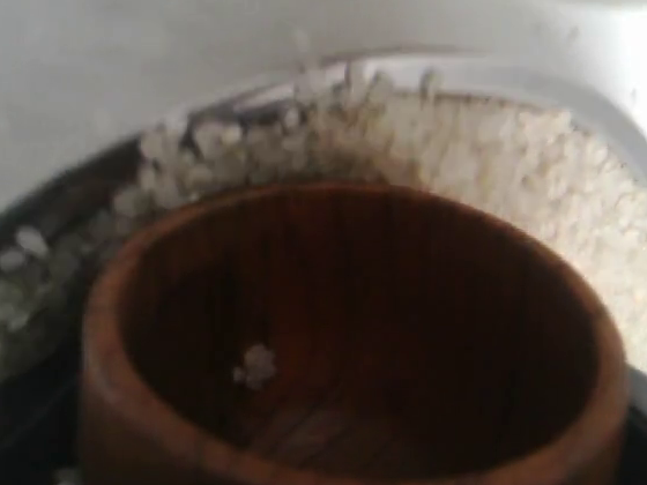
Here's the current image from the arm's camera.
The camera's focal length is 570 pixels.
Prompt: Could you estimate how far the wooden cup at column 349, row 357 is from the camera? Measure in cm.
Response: 12.2 cm

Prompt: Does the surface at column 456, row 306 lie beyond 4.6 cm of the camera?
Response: yes

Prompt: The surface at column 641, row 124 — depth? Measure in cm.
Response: 18.0 cm

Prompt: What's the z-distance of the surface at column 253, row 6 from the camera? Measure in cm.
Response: 11.0 cm

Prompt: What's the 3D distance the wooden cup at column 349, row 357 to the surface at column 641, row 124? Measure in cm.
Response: 12.7 cm

